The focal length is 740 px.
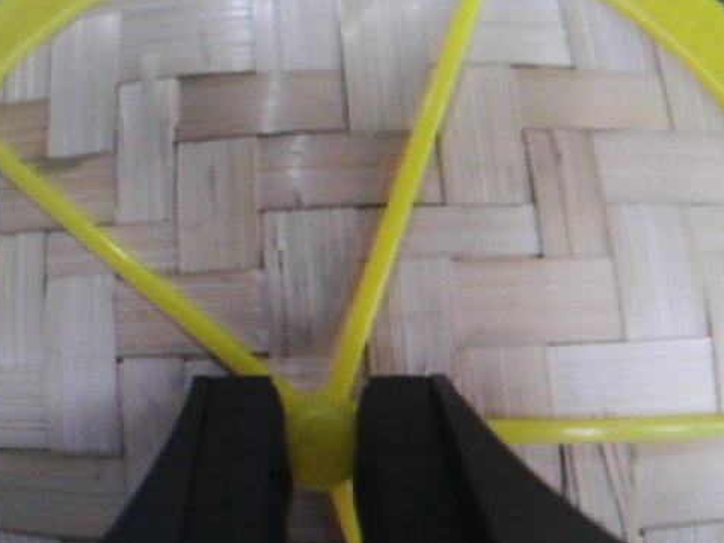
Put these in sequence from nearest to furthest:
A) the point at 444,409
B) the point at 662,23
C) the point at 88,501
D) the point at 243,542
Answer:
the point at 243,542
the point at 444,409
the point at 88,501
the point at 662,23

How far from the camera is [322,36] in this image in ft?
0.45

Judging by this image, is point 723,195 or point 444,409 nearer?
point 444,409

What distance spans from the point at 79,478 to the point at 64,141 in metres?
0.06

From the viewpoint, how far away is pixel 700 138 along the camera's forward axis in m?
0.14

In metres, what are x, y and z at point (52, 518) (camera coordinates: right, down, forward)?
(-0.051, 0.041, 0.123)

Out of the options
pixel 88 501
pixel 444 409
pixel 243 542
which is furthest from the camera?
pixel 88 501

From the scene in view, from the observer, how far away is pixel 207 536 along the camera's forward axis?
80 mm

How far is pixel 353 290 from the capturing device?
0.13 m

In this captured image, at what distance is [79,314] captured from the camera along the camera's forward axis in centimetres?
12.6

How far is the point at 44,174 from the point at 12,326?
28 mm

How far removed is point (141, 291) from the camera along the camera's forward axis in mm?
127

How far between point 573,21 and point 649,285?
0.05 meters

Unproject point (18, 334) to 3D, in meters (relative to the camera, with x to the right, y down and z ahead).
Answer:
(-0.059, 0.011, 0.126)

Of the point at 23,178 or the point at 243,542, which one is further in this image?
the point at 23,178

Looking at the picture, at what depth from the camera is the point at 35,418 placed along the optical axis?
123 millimetres

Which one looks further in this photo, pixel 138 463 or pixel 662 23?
pixel 662 23

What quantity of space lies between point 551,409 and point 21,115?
0.356ft

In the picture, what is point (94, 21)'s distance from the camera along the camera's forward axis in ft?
0.46

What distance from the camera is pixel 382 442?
0.325 ft

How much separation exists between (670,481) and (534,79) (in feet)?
0.24

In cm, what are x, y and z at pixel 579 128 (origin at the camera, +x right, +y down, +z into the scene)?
(4.0, -2.6, 13.9)
